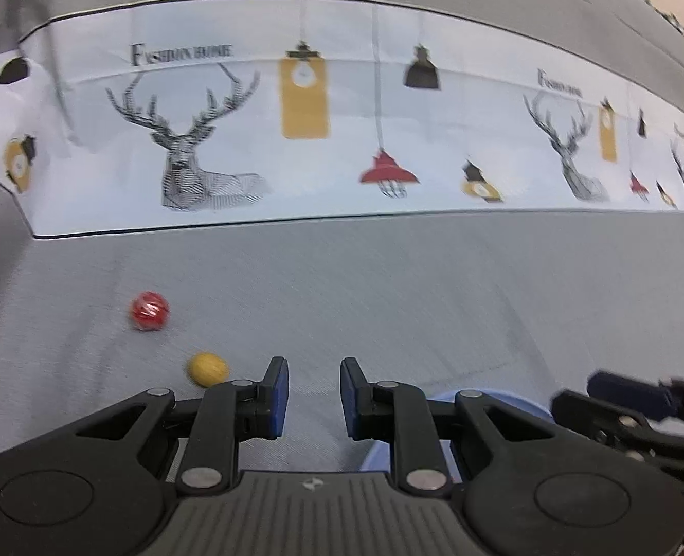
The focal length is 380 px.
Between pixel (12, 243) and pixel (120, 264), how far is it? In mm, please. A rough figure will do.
119 mm

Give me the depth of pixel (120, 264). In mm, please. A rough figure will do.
318 mm or so.

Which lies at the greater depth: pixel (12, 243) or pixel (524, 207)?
Pixel (524, 207) is further away.

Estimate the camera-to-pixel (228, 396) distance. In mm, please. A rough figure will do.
About 98 mm.

